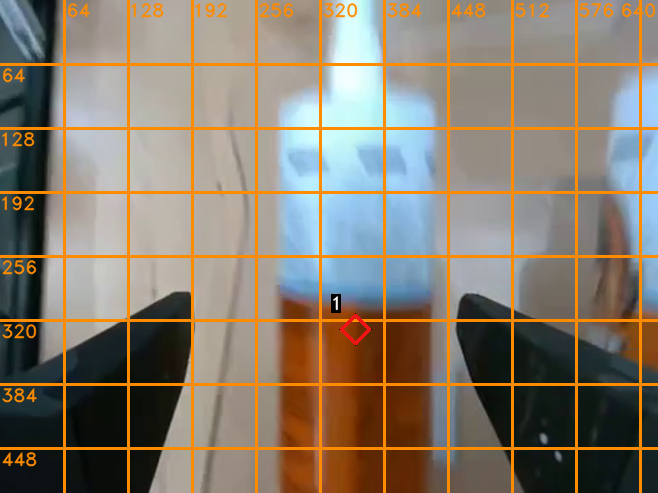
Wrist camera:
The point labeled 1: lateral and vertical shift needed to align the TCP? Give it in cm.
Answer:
0.5 centimeters to the right and 0.2 centimeters down.
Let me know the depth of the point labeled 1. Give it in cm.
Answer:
11.0 centimeters.
